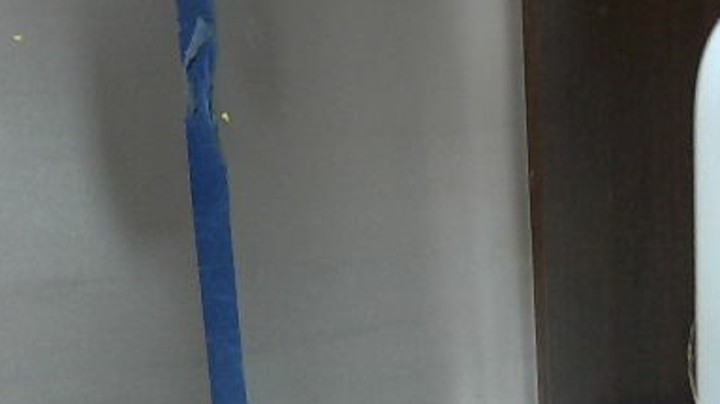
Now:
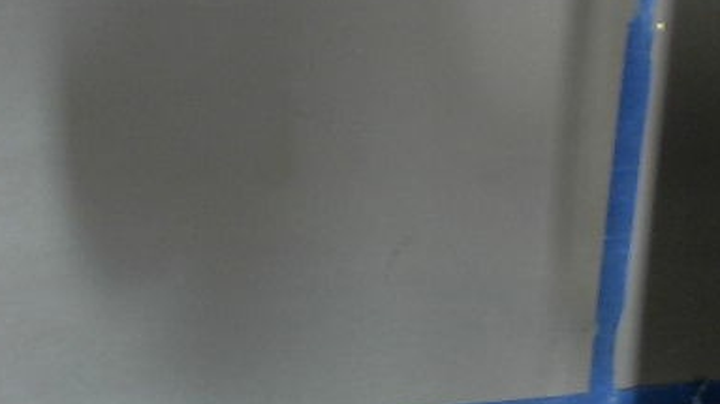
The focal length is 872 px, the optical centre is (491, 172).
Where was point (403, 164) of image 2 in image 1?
out of view
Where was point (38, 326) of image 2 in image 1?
out of view
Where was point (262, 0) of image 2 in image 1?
out of view
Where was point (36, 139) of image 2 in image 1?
out of view
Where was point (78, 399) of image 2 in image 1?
out of view
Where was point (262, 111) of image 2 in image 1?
out of view
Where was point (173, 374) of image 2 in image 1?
out of view
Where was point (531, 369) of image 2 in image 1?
out of view
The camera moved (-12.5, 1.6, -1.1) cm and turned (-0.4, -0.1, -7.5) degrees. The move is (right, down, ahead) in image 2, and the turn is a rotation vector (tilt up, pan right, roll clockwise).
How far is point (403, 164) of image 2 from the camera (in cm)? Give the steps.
In image 1: out of view, so can't triangulate
Estimated depth ≈ 24.3 cm
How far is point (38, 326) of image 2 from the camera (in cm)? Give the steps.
In image 1: out of view, so can't triangulate
Estimated depth ≈ 21.8 cm
